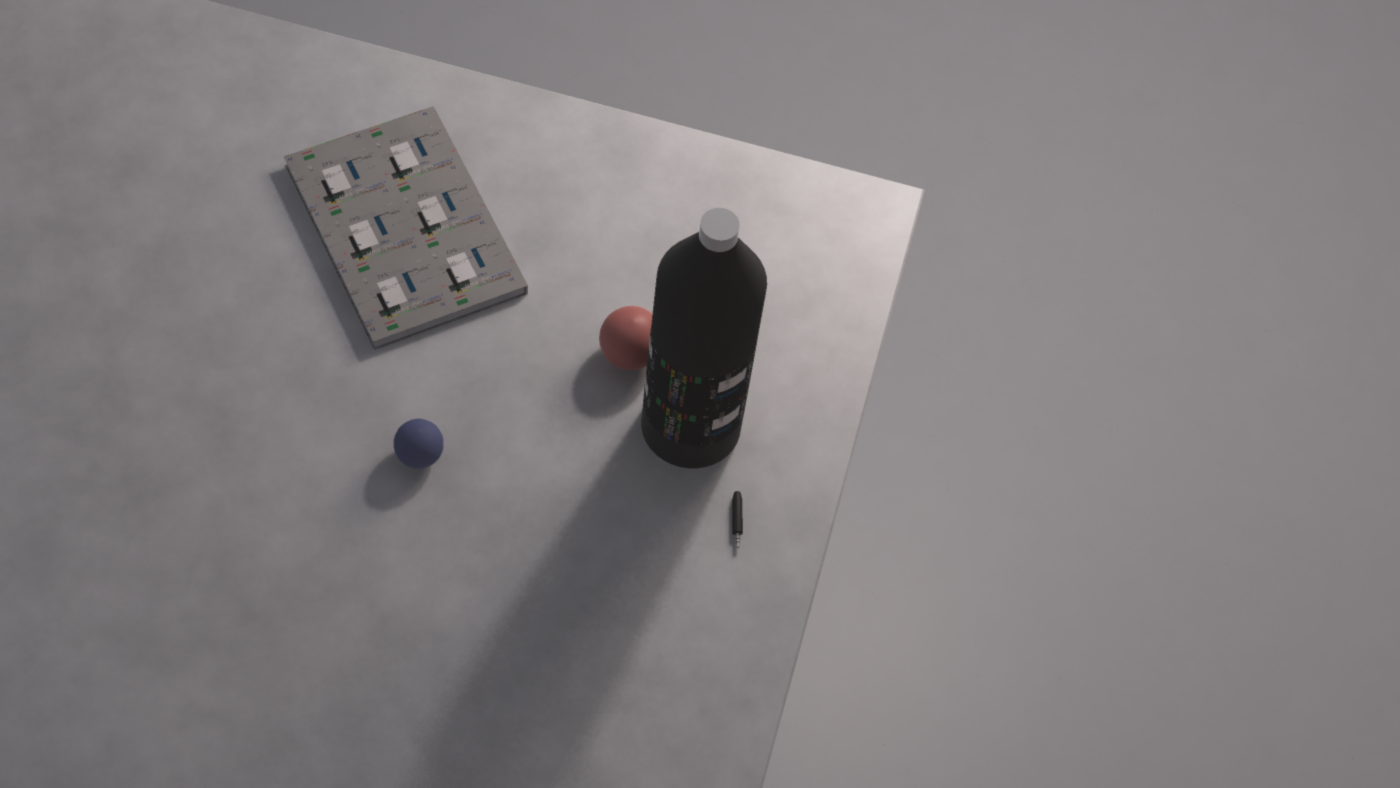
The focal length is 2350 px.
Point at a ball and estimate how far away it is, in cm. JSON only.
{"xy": [418, 443], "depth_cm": 198.2}
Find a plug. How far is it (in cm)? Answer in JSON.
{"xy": [737, 517], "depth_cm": 200.5}
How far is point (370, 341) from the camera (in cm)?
207.5
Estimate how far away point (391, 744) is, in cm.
188.8
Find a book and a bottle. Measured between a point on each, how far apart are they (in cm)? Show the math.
Book: at (405, 227), depth ≈ 212.1 cm
Bottle: at (702, 343), depth ≈ 185.7 cm
Difference across the image ≈ 29.0 cm
Depth difference = 212.1 − 185.7 = 26.4 cm
Distance = √(difference across the image² + depth difference²) = √(29.0² + 26.4²) = 39.2 cm
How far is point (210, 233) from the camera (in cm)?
212.0
